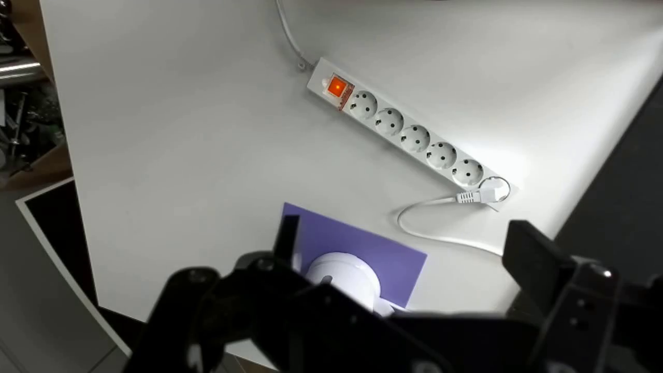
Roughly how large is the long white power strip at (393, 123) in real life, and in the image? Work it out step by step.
Real span ≈ 27.7 cm
Edges: (313, 72), (482, 181)
Span in pixels = √((482 - 313)² + (181 - 72)²) = 201 px
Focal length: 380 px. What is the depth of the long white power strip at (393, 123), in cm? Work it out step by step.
Distance from the camera = focal length × real span / span in pixels = 380 × 27.7 / 201 = 52.4 cm
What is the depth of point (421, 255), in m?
0.63
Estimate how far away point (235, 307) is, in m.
0.11
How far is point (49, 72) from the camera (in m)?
0.77
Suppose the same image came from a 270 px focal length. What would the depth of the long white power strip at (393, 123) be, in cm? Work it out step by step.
Distance from the camera = focal length × real span / span in pixels = 270 × 27.7 / 201 = 37.2 cm
